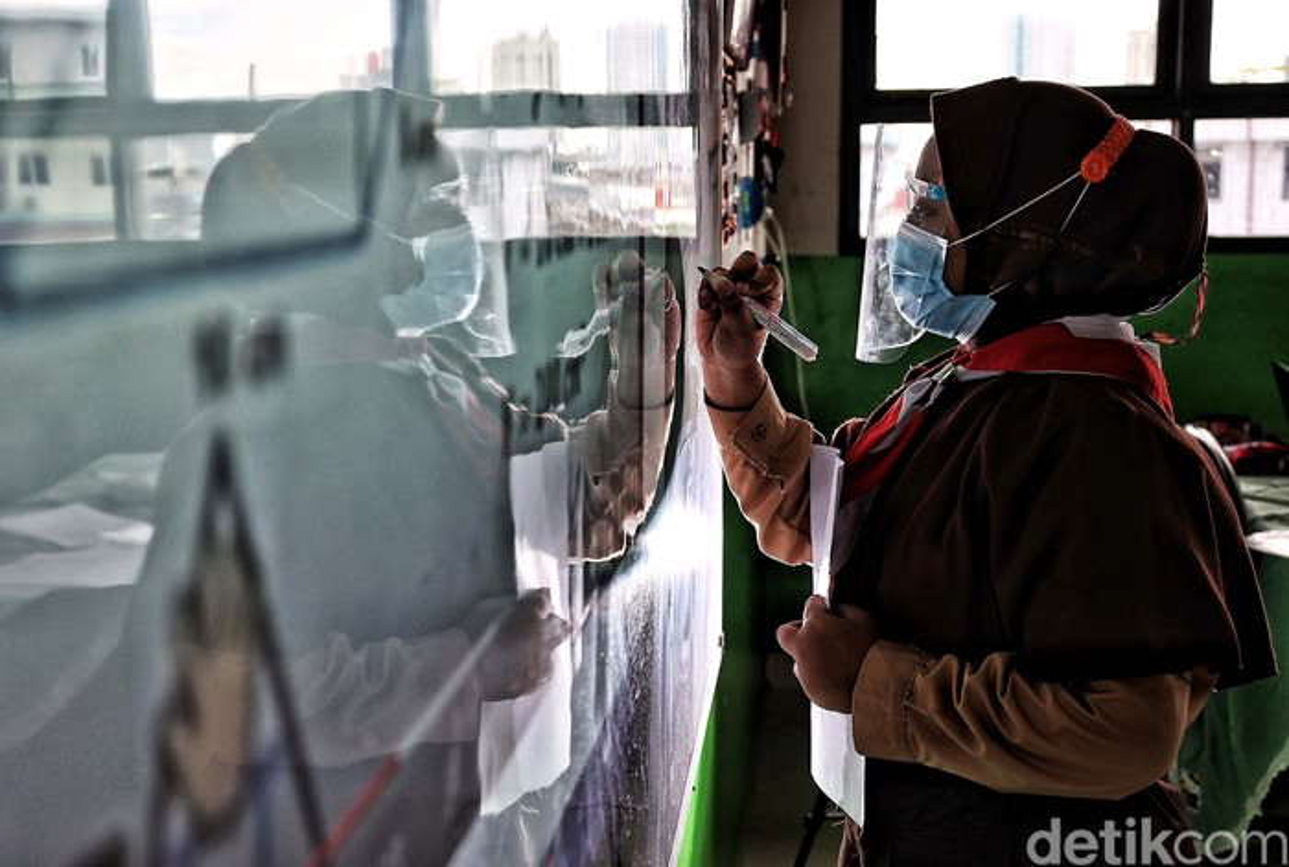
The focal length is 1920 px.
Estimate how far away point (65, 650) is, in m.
0.744
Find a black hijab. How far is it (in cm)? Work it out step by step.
Position in the image: (1098, 234)
Opposite edges: (932, 116), (1186, 282)
Apparent size = √((1186 - 932)² + (282 - 116)²) = 303 px
Actual size ≈ 23.9 cm
Depth = focal length · actual size / apparent size = 1920 · 23.9 / 303 = 151.4 cm
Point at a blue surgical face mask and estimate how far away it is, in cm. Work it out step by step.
Position in the image: (930, 288)
Opposite edges: (895, 234), (969, 339)
Apparent size = √((969 - 895)² + (339 - 234)²) = 128 px
Actual size ≈ 10.7 cm
Depth = focal length · actual size / apparent size = 1920 · 10.7 / 128 = 160.5 cm
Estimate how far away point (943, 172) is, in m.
1.560
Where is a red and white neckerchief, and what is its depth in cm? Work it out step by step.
Position in the image: (993, 363)
Opposite edges: (846, 455), (1137, 341)
Apparent size = √((1137 - 846)² + (455 - 341)²) = 313 px
Actual size ≈ 24.9 cm
Depth = focal length · actual size / apparent size = 1920 · 24.9 / 313 = 152.7 cm
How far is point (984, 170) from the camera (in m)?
1.538
